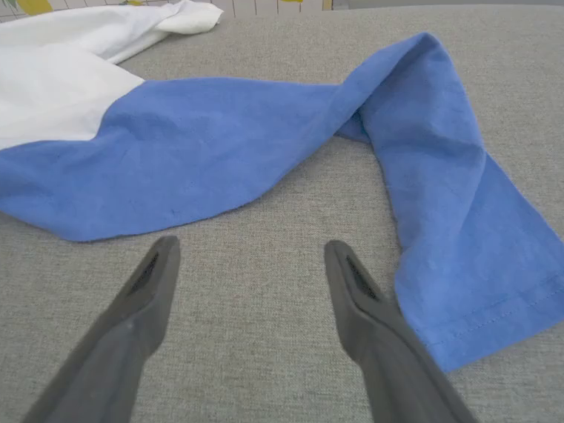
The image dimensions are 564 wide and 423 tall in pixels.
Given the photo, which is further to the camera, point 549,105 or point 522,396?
point 549,105

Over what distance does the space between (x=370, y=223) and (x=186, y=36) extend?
0.846 feet

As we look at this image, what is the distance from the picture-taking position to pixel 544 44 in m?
0.313

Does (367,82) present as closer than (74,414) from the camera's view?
No

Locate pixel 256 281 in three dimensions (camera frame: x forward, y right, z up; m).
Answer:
(0.182, -0.013, -0.035)

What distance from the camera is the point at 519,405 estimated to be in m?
0.157

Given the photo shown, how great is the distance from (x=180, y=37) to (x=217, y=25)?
0.133 ft

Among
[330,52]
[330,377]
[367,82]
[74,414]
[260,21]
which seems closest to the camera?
[74,414]

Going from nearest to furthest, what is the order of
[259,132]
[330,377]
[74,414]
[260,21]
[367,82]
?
[74,414], [330,377], [367,82], [259,132], [260,21]

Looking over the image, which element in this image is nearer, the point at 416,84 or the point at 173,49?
the point at 416,84

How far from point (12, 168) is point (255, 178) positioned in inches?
5.41

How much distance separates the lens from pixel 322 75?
0.280m

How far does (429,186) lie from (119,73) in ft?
0.762

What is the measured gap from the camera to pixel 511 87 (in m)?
0.273

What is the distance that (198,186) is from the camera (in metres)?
0.209

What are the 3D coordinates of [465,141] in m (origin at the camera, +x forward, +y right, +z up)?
(0.188, 0.088, 0.034)

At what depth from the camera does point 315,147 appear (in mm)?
206

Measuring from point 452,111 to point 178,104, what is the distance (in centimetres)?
16.2

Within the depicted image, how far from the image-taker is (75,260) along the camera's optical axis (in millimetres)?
188

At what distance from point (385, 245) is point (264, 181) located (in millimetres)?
72

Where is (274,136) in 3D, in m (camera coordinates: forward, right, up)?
(0.228, -0.005, 0.046)

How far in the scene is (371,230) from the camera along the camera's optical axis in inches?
7.77

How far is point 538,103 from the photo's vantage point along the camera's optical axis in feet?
0.866
